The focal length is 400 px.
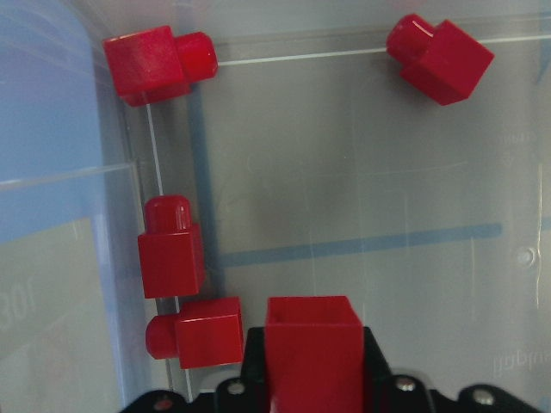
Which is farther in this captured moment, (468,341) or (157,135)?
(468,341)

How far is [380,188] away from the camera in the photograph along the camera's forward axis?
0.889 feet

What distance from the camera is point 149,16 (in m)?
0.209

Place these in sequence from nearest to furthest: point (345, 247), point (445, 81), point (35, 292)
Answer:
1. point (35, 292)
2. point (445, 81)
3. point (345, 247)

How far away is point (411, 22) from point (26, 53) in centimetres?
19.8

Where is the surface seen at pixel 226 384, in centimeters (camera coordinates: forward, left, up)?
(11.3, 1.4, -5.0)

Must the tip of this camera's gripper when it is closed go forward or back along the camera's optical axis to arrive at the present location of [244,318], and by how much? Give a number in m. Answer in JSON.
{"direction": "forward", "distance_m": 0.110}

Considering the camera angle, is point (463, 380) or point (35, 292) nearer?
point (35, 292)

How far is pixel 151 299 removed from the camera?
0.816ft

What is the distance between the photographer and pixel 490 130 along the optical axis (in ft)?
0.894

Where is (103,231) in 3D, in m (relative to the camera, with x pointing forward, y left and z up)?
(0.227, 0.099, -0.013)

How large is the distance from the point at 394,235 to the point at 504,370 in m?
0.135

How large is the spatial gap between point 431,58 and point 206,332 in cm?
20.5

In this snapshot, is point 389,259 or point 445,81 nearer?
point 445,81

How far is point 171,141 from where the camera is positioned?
0.833ft

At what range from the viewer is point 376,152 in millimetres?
268

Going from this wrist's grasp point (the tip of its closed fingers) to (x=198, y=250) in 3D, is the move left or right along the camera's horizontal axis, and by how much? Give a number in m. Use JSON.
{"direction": "left", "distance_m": 0.061}

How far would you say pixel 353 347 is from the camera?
0.128 metres

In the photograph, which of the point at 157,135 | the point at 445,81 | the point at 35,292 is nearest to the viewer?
the point at 35,292

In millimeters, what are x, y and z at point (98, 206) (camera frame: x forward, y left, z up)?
(222, 100, 1)

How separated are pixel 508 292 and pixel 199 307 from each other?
0.718 ft

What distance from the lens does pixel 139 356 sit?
25.1 centimetres

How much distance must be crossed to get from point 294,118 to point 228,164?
0.171 ft

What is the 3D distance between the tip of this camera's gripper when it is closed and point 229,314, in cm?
8.4

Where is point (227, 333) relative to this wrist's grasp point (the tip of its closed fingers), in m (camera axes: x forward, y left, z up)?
(0.073, 0.042, -0.016)

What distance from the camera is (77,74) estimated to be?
204 mm

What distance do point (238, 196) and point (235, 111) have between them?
5.5 centimetres
